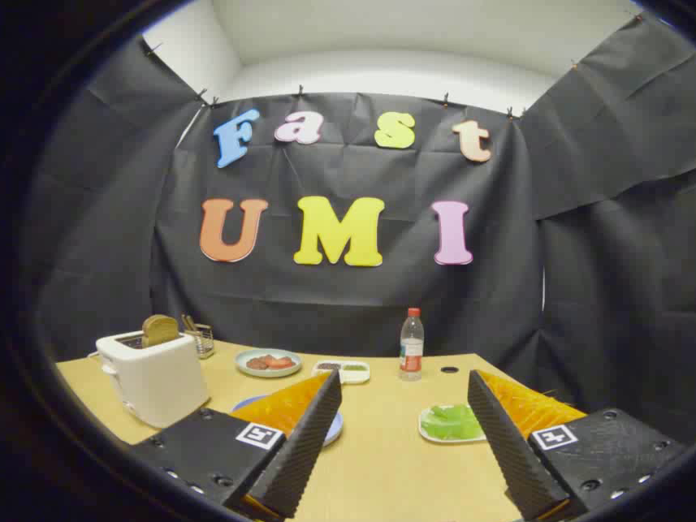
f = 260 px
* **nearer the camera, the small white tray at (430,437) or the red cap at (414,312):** small white tray
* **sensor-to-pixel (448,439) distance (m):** 0.303
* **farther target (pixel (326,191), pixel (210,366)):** pixel (326,191)
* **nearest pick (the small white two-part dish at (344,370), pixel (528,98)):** small white two-part dish at (344,370)
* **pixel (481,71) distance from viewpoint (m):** 1.034
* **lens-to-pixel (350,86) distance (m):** 1.116
